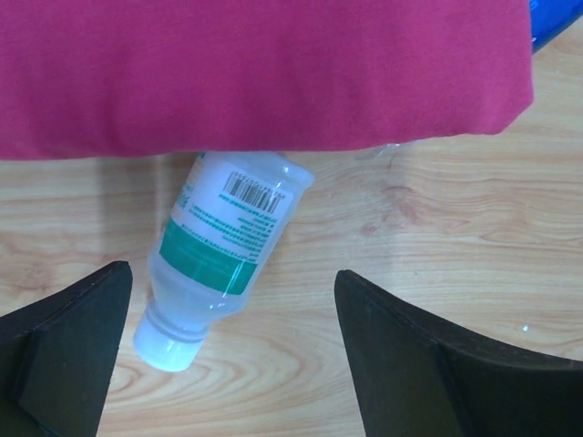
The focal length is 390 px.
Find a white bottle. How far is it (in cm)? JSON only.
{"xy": [246, 186], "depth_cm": 13.7}
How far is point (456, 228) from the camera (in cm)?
18.8
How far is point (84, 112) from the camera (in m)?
0.116
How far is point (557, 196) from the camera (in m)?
0.186
